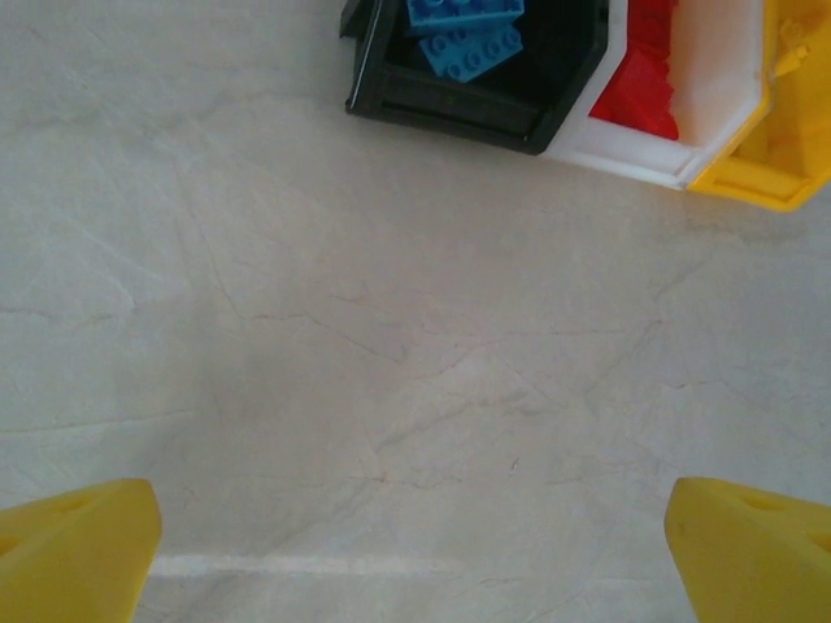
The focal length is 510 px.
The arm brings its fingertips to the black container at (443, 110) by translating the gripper 19 millimeters to the right, 50 millimeters up and 223 millimeters forward.
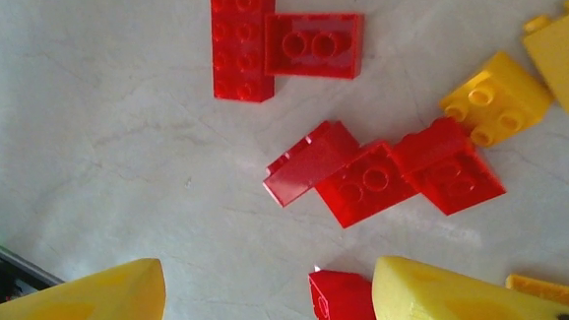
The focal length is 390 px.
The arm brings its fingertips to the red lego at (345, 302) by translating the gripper 48 millimeters to the right, 120 millimeters down and 94 millimeters forward.
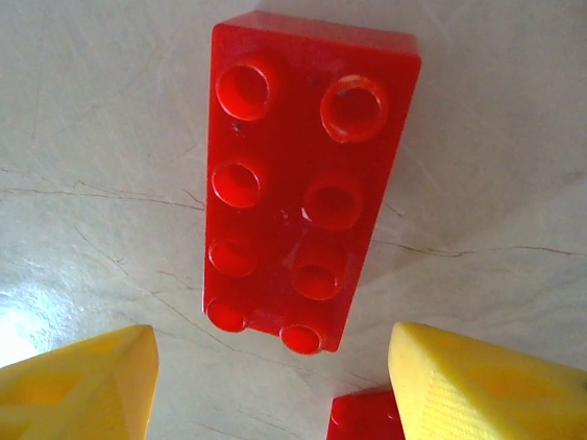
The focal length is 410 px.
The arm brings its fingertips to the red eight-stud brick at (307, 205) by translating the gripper 5 millimeters to the right, 40 millimeters up and 8 millimeters back.
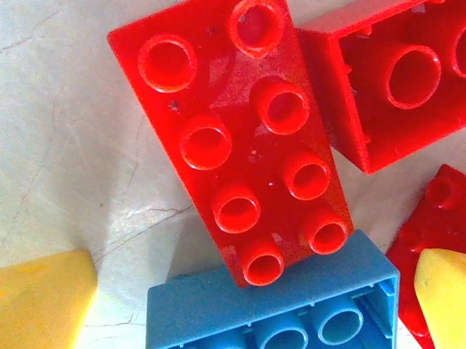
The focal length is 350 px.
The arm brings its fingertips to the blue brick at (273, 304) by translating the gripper 5 millimeters to the right, 1 millimeter down and 10 millimeters back.
